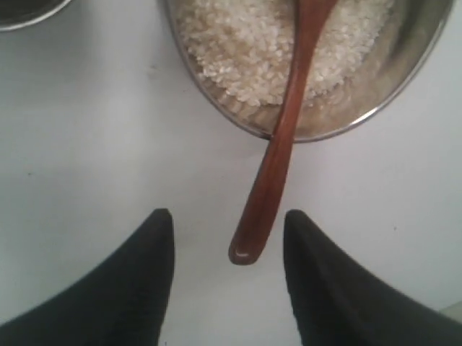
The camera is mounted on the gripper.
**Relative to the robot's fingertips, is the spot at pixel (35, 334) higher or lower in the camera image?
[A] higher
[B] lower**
B

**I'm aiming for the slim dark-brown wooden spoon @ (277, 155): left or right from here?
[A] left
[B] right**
B

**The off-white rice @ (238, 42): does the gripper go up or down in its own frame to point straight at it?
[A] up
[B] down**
A

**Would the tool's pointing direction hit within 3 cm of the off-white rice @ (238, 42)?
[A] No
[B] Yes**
A

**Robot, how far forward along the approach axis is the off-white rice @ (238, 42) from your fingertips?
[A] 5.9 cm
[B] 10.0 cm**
A

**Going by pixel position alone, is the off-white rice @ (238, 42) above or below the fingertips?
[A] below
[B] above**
B

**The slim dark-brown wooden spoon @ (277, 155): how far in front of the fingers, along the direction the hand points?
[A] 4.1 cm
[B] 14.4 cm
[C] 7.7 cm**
A

